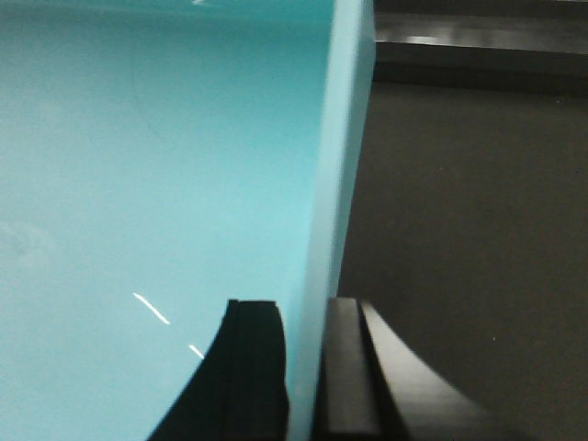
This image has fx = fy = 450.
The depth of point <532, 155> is 0.71 m.
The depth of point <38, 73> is 0.21 m.
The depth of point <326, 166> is 0.11 m.
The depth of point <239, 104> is 0.21 m.
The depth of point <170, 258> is 0.20 m.
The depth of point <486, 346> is 0.52 m.
